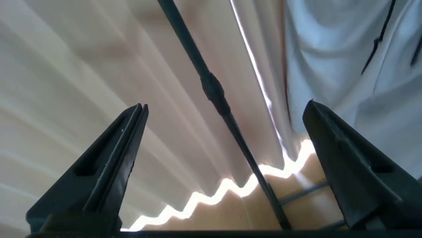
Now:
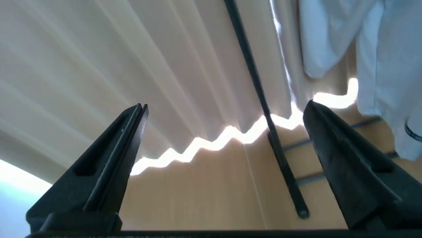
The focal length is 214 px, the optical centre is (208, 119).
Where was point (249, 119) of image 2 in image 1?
[244, 174]
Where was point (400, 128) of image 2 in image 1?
hidden
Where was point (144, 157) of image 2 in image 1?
[141, 215]
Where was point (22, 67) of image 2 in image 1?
[11, 167]
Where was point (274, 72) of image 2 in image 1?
[266, 134]
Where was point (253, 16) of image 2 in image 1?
[243, 93]
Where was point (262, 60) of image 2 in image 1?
[253, 126]
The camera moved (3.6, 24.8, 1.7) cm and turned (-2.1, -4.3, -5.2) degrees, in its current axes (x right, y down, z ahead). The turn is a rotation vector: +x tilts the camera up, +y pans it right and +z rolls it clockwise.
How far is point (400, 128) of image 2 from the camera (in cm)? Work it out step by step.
Same point in image 1: hidden, so can't triangulate
Depth ≈ 61.4 cm
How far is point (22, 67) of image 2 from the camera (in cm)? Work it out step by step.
Same point in image 1: (11, 167)
Lens distortion: small
Without the rotation = (11, 167) rotated by (2.1, 4.3, 5.2) degrees = (37, 140)
Parallax in y = 140 - 67 = 73 px
Pixels from centre = 140 - 119 = 21 px
Depth = (focal length × move down - pixels from centre × move ahead) / parallax = (214 × 24.8 - 21 × 1.7) / 73 = (5307.2 - 35.7) / 73 = 5271.5 / 73 = 72.2 cm
